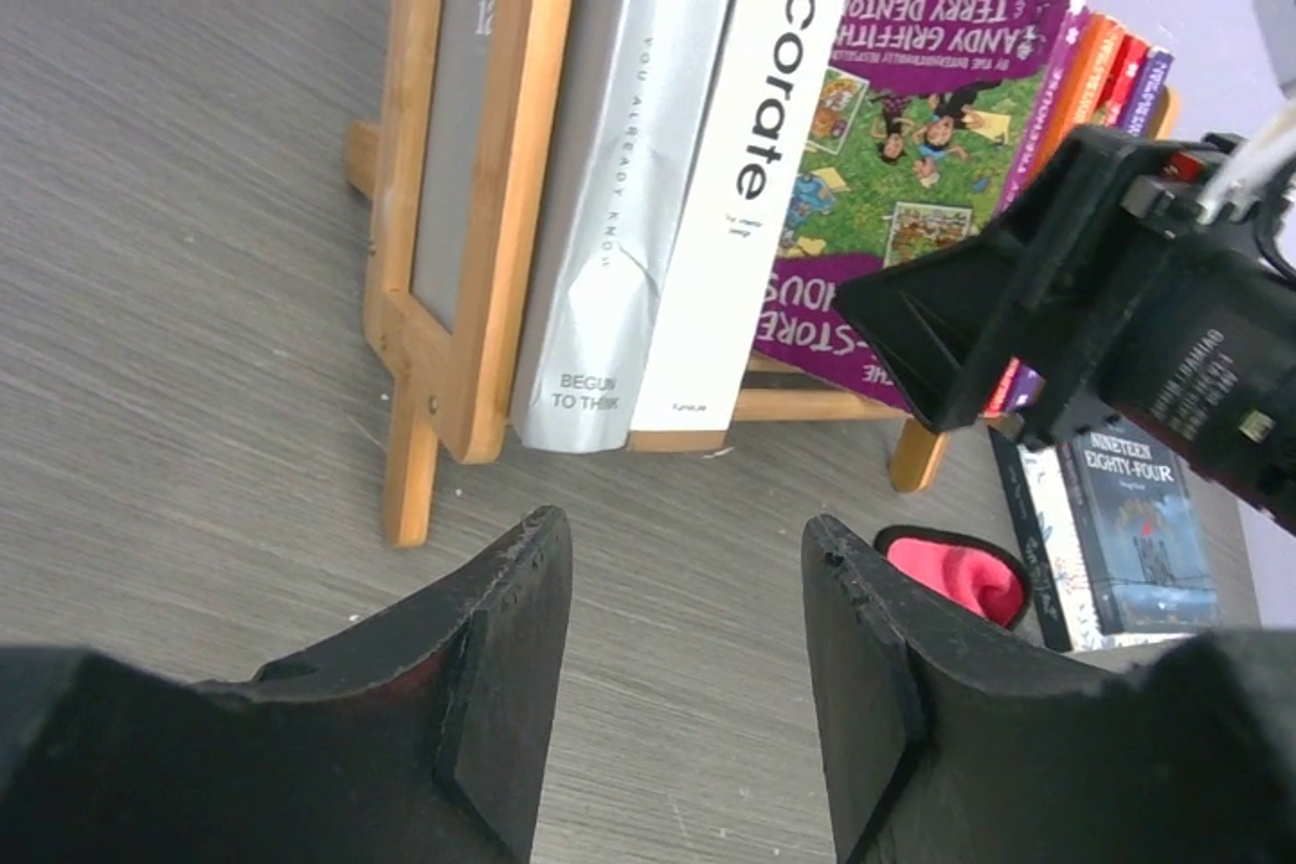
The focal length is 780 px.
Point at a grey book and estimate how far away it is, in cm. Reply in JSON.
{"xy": [641, 58], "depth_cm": 21.4}
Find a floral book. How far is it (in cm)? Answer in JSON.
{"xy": [936, 62], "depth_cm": 36.4}
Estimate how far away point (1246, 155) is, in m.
0.20
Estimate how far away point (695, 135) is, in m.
0.23
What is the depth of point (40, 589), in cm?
26.9
